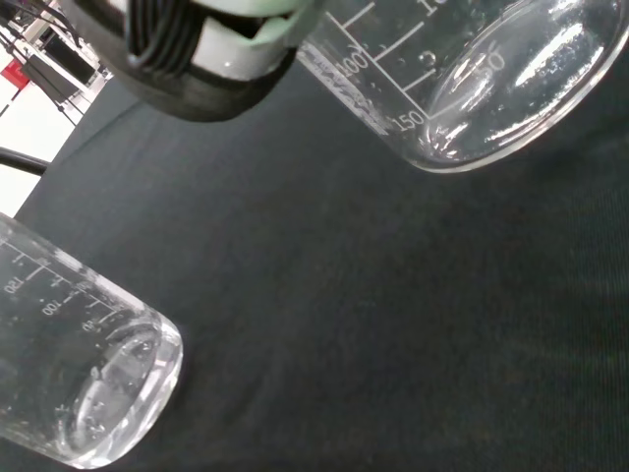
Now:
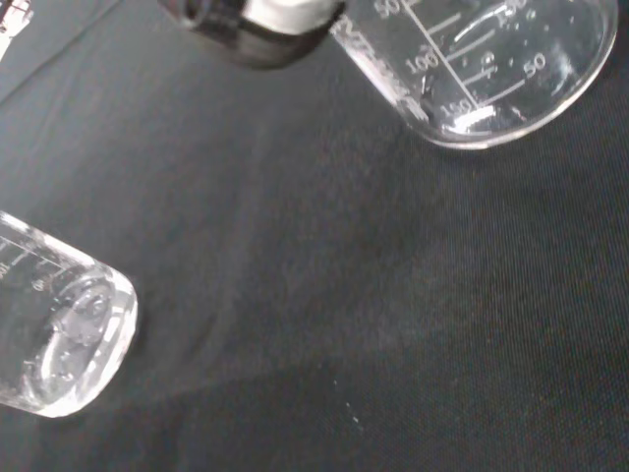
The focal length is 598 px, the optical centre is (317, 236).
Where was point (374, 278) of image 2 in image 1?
[443, 361]
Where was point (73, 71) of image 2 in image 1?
[156, 116]
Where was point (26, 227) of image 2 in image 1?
[79, 266]
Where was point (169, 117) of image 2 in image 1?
[240, 166]
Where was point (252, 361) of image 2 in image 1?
[295, 438]
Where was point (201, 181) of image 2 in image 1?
[264, 232]
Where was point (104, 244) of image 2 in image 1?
[160, 288]
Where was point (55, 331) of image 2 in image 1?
[94, 379]
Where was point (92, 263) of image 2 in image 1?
[142, 308]
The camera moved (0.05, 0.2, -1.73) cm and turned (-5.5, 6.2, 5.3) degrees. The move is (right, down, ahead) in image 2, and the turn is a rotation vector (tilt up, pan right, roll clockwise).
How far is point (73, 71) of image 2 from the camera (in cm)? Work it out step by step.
Same point in image 1: (156, 116)
Lens distortion: small
Corrected for the turn = (156, 116) rotated by (5.5, -6.2, -5.3) degrees = (65, 69)
Disparity in x = 65 - 73 = -8 px, too small to triangulate
Depth by eye ≈ 48.1 cm
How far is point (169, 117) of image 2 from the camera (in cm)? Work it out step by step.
Same point in image 1: (240, 166)
Lens distortion: small
Corrected for the turn = (240, 166) rotated by (5.5, -6.2, -5.3) degrees = (162, 116)
Disparity in x = 162 - 169 = -7 px, too small to triangulate
Depth by eye ≈ 32.0 cm
